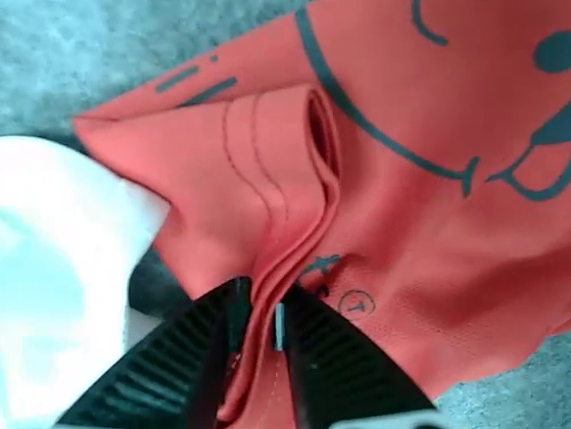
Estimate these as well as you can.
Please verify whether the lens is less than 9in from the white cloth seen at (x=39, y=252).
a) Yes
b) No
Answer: a
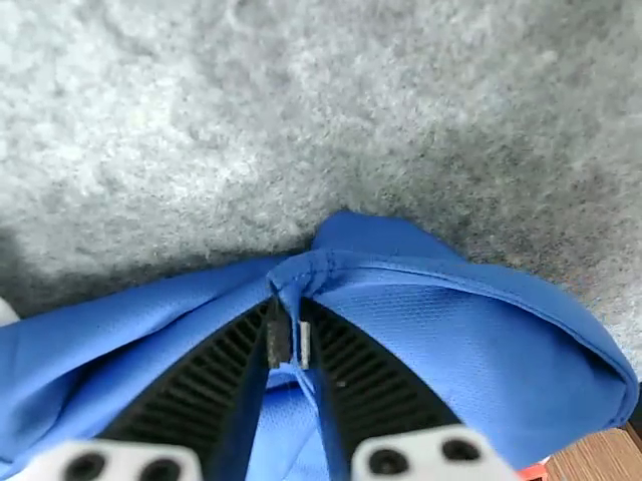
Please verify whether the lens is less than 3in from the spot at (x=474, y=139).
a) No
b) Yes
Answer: a
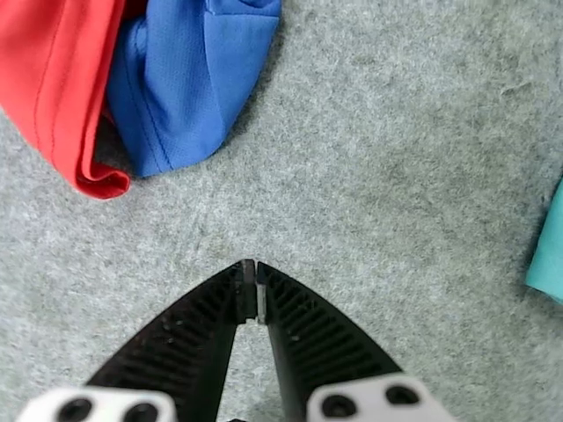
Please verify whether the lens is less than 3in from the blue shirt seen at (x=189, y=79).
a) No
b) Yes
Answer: a
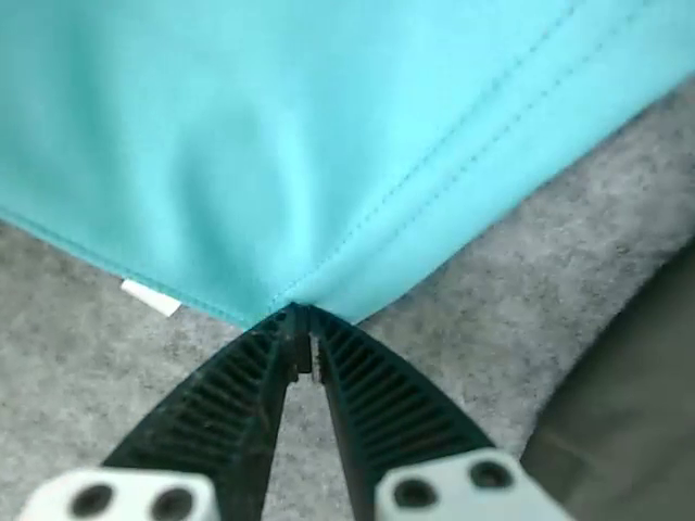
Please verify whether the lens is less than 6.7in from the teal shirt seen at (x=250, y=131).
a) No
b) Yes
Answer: b
